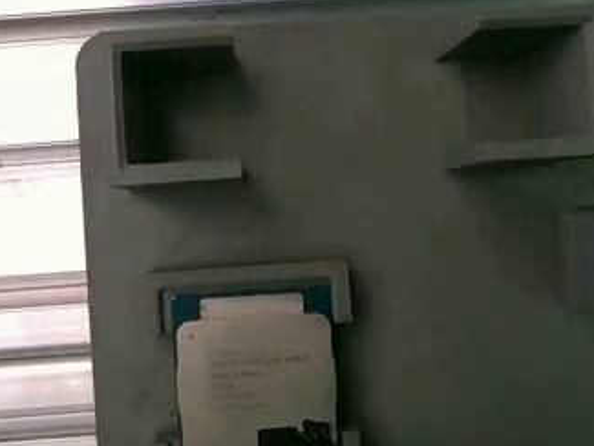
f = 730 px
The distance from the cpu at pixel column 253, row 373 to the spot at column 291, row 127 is 7.2 centimetres.
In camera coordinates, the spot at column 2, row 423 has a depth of 21.8 centimetres.
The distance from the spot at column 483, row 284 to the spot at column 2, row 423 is 15.1 centimetres.
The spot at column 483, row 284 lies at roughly 22.1 centimetres from the camera.
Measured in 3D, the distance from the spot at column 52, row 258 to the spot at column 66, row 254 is 0.5 centimetres.
